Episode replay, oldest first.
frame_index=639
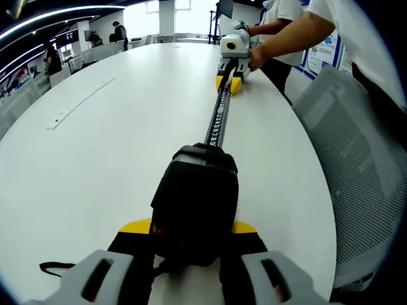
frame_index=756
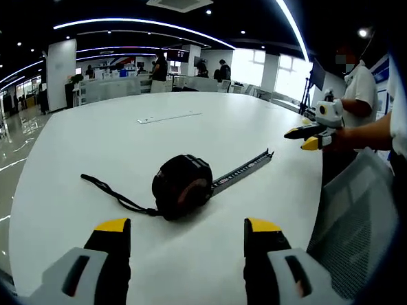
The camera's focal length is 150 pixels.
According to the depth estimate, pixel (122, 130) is forty-one centimetres from the camera.
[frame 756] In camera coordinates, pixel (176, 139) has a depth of forty centimetres.
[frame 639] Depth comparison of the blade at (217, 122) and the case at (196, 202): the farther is the blade.
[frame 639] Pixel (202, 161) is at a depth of eight centimetres.
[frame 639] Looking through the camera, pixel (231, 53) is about thirty-two centimetres away.
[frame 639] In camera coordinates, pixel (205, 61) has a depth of fifty-nine centimetres.
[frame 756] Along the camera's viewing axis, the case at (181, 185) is sixteen centimetres out.
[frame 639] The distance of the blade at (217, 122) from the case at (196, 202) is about eighteen centimetres.
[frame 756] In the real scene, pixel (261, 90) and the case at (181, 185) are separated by six hundred twelve centimetres, point to point.
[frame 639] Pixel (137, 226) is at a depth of eight centimetres.
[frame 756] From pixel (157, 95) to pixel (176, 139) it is seventy-seven centimetres.
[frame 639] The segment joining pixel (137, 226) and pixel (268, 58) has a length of fifty-one centimetres.
